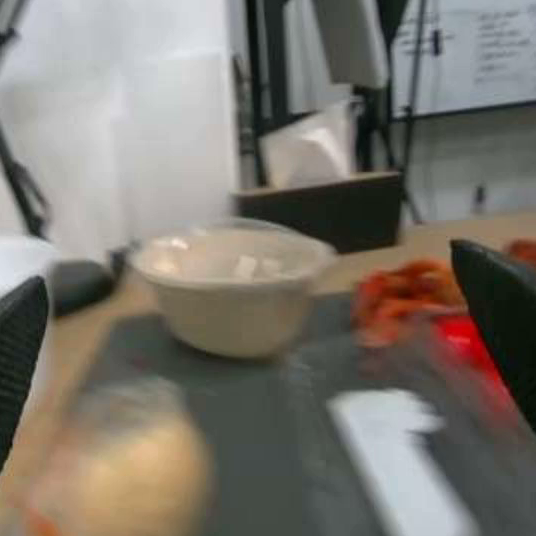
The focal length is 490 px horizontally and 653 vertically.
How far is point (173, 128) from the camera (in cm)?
72.8
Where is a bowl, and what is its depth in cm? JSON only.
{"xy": [231, 290], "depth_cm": 39.1}
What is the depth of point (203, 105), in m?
0.718
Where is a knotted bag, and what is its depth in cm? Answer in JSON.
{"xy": [126, 477], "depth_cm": 21.2}
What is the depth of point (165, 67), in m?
0.710
